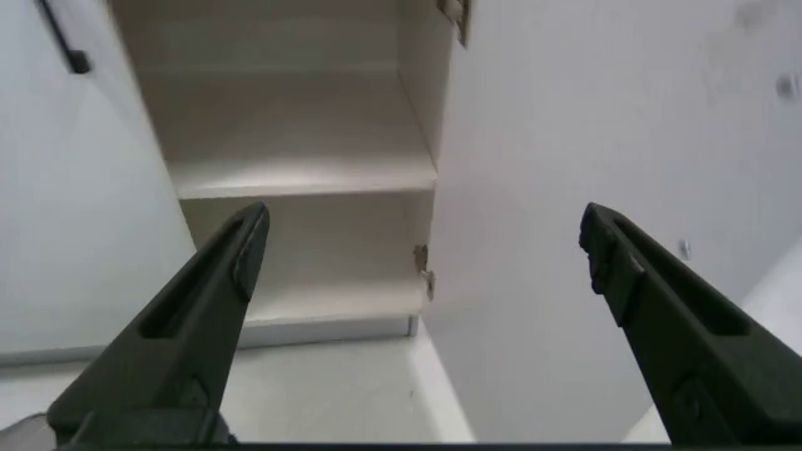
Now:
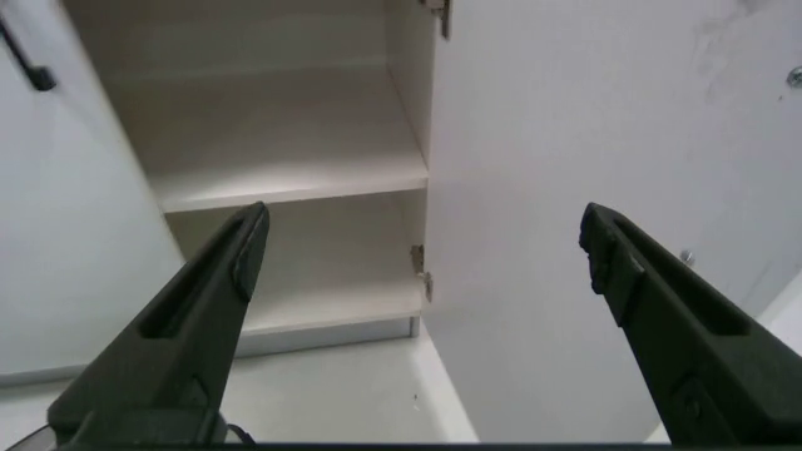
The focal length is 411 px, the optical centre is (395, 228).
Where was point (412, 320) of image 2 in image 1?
[411, 319]
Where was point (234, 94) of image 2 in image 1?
[250, 91]
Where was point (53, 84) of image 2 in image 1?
[89, 68]
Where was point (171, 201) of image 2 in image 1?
[187, 188]
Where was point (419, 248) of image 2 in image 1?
[422, 248]
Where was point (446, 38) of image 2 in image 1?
[464, 45]
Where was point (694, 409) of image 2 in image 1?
on the gripper
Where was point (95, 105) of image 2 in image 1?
[126, 91]
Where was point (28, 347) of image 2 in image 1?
[34, 326]
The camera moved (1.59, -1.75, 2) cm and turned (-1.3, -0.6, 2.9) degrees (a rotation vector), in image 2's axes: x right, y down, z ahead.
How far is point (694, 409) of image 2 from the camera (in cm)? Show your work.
Same point in image 1: it moves with the camera, so can't triangulate
Depth ≈ 7.5 cm
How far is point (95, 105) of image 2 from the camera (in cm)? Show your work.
Same point in image 1: (126, 91)
Lens distortion: small
Corrected for the turn = (126, 91) rotated by (1.3, 0.6, -2.9) degrees = (123, 95)
Parallax in x = 123 − 95 = 28 px
Pixels from centre = 123 − 395 = -272 px
Depth = (focal length × move right − pixels from centre × move ahead) ÷ parallax = (411 × 1.59 − (-272) × 2) ÷ 28 = (653.49 − (-544)) ÷ 28 = 1197.49 ÷ 28 = 42.8 cm
